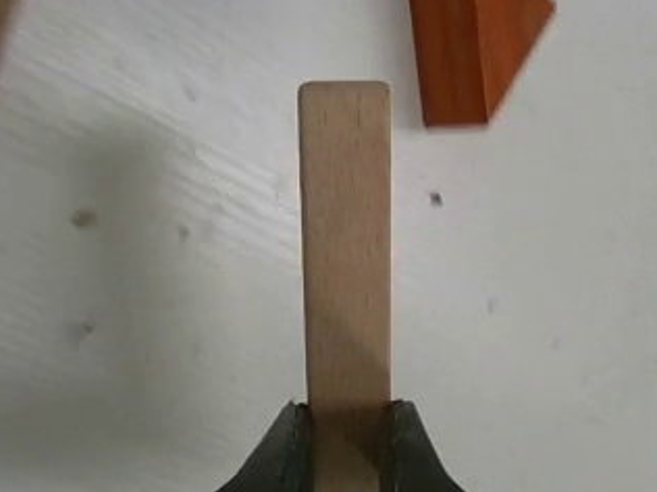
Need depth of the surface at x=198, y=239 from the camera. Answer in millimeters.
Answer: 208 millimeters
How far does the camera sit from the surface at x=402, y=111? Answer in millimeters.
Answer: 233 millimeters
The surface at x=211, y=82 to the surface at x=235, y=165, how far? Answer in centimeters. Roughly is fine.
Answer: 2 centimeters
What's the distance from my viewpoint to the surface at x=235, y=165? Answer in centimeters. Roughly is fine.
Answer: 21 centimeters
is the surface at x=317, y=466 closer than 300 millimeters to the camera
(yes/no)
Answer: Yes
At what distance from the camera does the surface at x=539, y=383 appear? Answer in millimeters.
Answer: 270 millimeters
